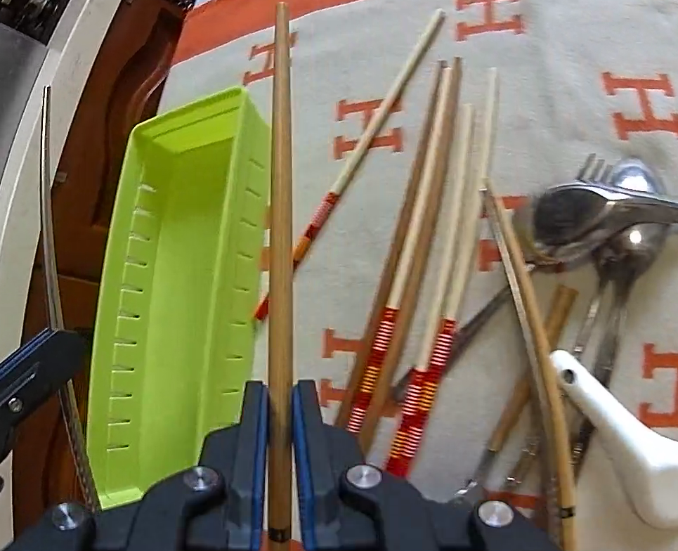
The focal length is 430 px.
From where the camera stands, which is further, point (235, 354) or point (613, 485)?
point (235, 354)

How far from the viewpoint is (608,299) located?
0.179 metres

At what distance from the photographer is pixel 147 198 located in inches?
12.25

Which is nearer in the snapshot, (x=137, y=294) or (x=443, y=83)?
(x=443, y=83)

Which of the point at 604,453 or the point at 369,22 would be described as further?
the point at 369,22

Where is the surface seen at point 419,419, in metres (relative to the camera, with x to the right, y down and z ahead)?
(0.042, 0.071, 0.204)

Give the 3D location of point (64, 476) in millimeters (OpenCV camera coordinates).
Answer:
(-294, 224, 363)

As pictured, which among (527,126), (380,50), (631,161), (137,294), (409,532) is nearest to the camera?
(409,532)

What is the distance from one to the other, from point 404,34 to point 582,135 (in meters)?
0.137

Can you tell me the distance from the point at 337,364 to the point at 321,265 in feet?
0.194

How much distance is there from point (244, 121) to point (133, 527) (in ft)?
0.784

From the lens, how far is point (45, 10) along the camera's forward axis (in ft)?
1.244

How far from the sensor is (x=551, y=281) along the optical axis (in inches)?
7.69

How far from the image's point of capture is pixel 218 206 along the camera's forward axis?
30.0cm

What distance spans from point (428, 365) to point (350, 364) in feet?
0.150

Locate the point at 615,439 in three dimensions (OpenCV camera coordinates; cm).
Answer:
(12.6, 7.1, 15.3)

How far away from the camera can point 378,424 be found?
0.718 ft

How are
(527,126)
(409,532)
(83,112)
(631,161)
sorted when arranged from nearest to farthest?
(409,532), (631,161), (527,126), (83,112)

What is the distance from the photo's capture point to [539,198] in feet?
0.629

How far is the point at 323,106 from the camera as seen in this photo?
0.913ft

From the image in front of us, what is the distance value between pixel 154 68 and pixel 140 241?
0.283m

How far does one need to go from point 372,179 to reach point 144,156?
18.7 centimetres

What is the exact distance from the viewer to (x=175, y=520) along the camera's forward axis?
0.206 feet
